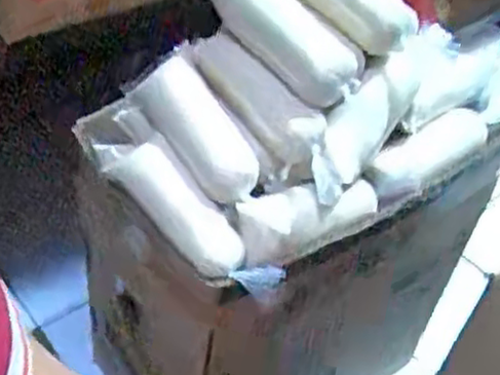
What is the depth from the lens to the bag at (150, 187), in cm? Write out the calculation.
Opposite edges: (94, 113), (232, 274)
True size across the line of sight ~ 17.8 cm
Size in the image = sqrt((232 - 94)**2 + (274 - 113)**2) = 212 px
Focal length ~ 720 px
Distance from the camera = focal length * true size / size in the image = 720 * 17.8 / 212 = 60.5 cm
